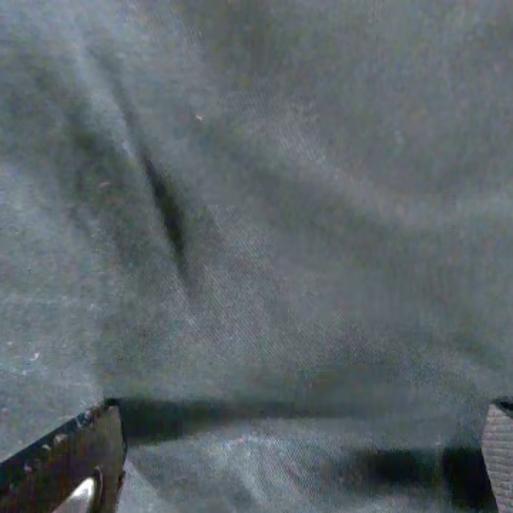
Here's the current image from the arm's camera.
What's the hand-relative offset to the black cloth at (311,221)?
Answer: 0.1 cm left, 3.9 cm up and 1.4 cm forward
